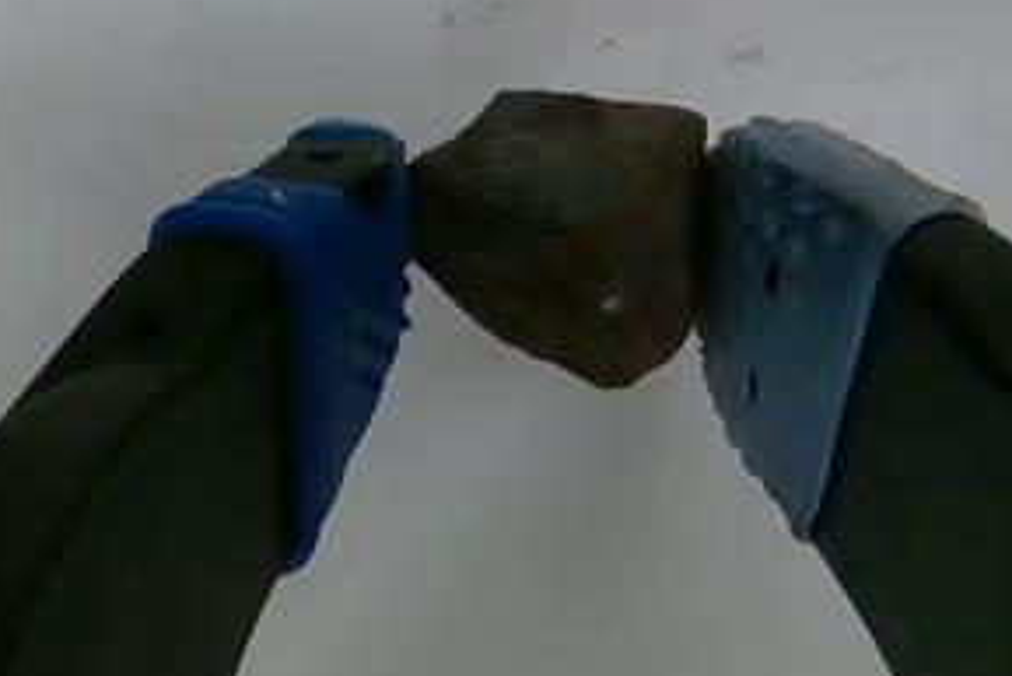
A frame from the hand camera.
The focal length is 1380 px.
Looking at the picture, what's the actual width of the brown-grey rock, in m? Answer in a sentence. -> I'd estimate 0.026 m.
The brown-grey rock — depth, in m? Tell me briefly. -> Close to 0.122 m.
